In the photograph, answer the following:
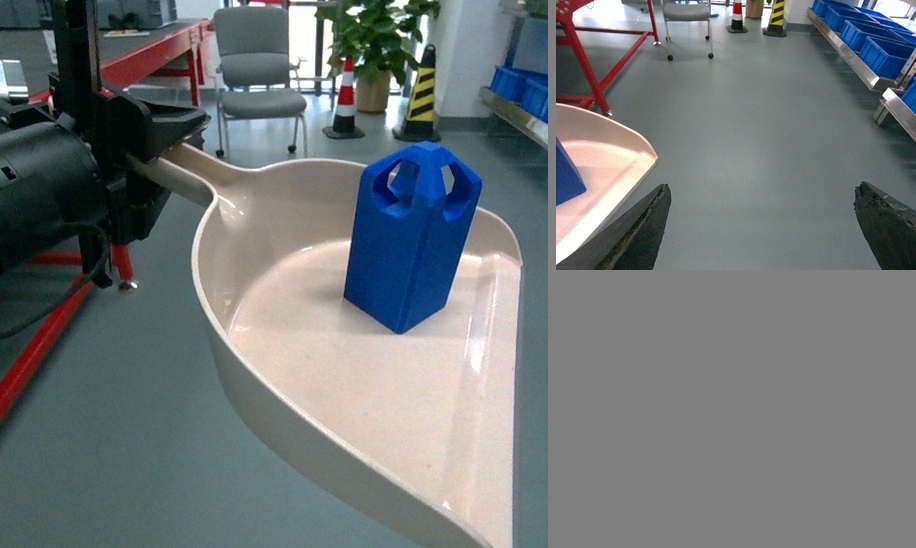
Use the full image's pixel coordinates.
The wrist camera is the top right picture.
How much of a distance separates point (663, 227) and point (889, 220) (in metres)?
0.086

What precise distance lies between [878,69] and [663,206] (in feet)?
5.570

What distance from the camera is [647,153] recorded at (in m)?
0.292

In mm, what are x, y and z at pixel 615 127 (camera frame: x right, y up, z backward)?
(-160, 15, -284)

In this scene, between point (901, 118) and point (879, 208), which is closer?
point (879, 208)

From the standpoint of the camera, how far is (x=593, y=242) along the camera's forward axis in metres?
0.065

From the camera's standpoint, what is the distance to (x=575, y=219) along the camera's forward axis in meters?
0.237

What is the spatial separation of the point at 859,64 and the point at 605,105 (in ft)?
5.724

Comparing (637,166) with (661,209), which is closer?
(661,209)

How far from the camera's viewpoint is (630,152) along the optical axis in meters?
0.285

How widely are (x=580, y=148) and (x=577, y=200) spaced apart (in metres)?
0.074

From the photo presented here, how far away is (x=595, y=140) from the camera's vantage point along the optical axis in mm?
289

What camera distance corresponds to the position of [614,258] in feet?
0.208

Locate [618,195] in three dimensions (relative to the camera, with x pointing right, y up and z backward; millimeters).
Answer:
(-135, -61, -244)

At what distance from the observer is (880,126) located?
1.557 meters

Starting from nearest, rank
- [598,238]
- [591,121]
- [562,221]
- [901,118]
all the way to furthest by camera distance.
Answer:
[598,238] → [562,221] → [591,121] → [901,118]

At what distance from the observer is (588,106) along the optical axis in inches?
50.76

